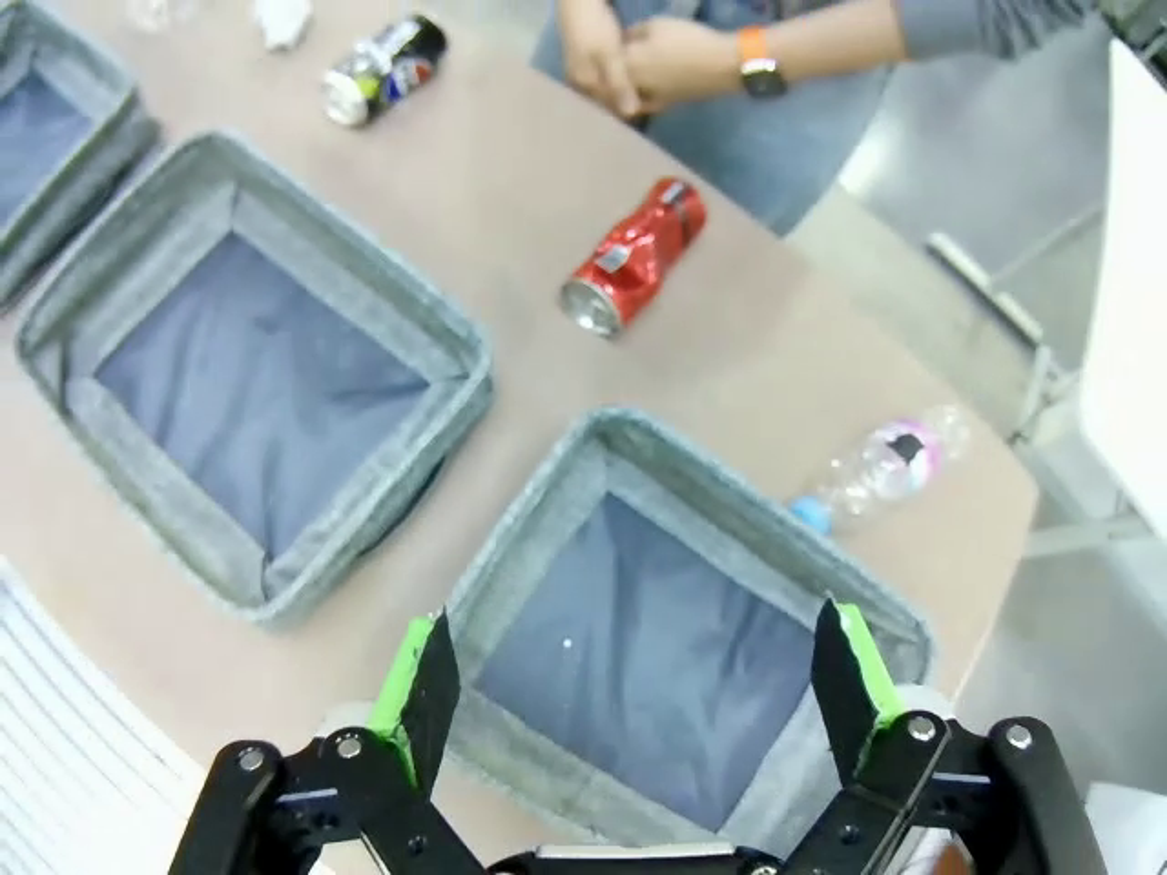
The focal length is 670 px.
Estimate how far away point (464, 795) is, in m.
0.393
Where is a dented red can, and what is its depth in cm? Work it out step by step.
Pixel: (633, 257)
Endpoints: (607, 231), (664, 280)
Apparent span = √((664 - 607)² + (280 - 231)²) = 75 px
True span ≈ 5.5 cm
Depth = focal length · true span / apparent span = 670 · 5.5 / 75 = 49.1 cm
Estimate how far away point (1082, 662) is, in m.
1.541
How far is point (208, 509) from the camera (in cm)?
39.6
